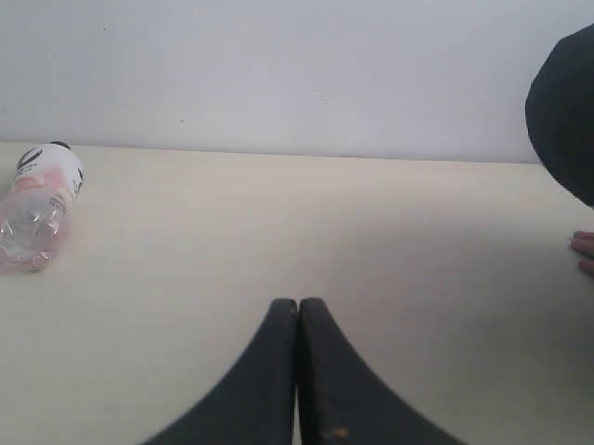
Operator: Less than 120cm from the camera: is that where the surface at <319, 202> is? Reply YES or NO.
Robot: YES
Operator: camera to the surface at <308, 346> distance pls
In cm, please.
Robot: Estimated at 9.2cm.
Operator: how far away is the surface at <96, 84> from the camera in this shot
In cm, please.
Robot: Roughly 60.4cm from the viewpoint.
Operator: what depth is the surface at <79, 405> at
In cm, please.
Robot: Around 30.3cm.
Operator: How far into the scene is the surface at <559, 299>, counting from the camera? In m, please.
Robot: The surface at <559, 299> sits about 0.429m away.
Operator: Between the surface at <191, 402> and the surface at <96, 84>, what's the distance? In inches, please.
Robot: Straight line: 17.9in.
